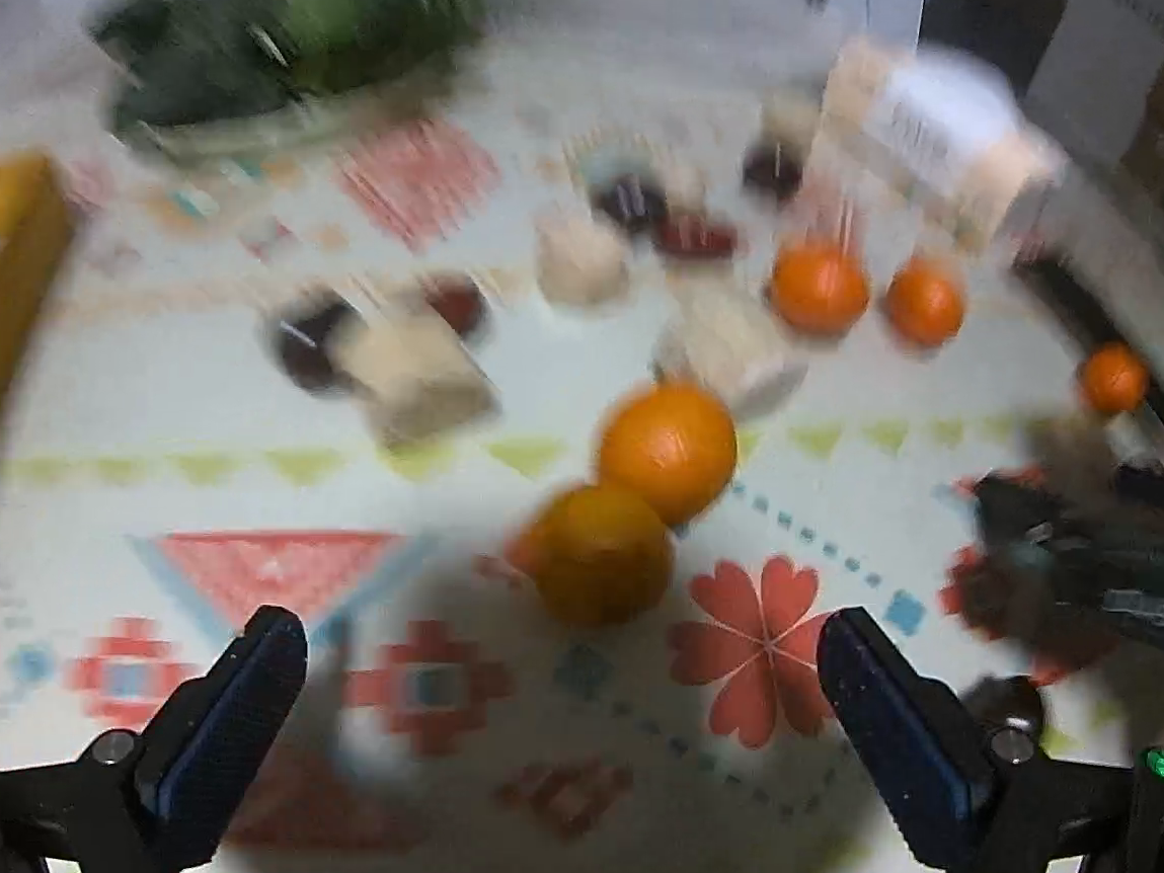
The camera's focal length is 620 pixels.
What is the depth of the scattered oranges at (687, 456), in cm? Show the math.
Physical size: about 3.1 cm
Edges: (616, 410), (728, 483)
Size in pixels = sqrt((728 - 616)^2 + (483 - 410)^2) = 134 px
Distance from the camera = focal length * physical size / size in pixels = 620 * 3.1 / 134 = 14.3 cm
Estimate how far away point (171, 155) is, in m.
0.231
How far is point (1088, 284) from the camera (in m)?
0.273
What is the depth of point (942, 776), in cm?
6.1
